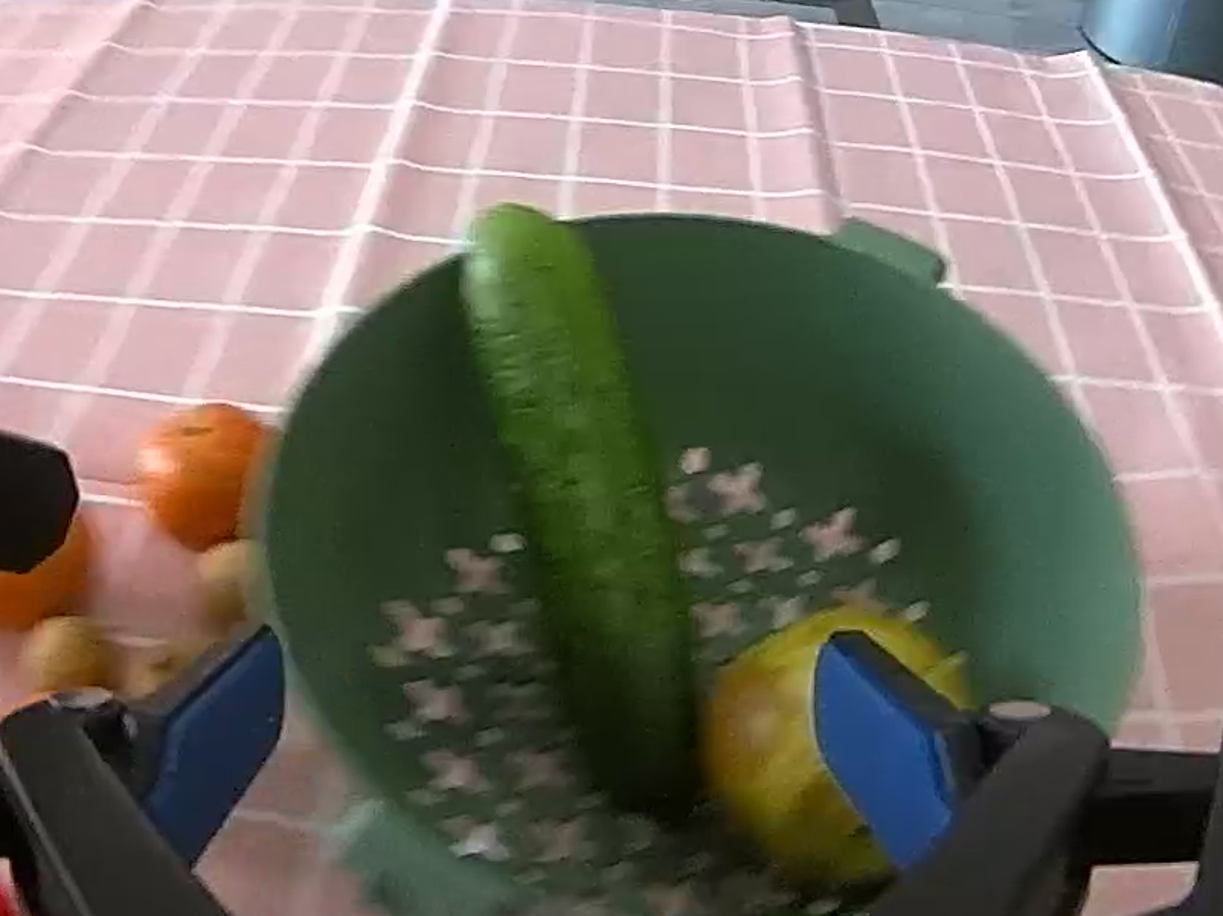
How much is the width of the long cucumber near [540, 322]?
roughly 3 cm
Which one's further back, the green colander near [854, 439] or the long cucumber near [540, 322]?
the green colander
From end to end, how long is the long cucumber near [540, 322]?
roughly 16 cm
Distance from the long cucumber near [540, 322] to the yellow-green round fruit near [769, 776]?
roughly 12 cm
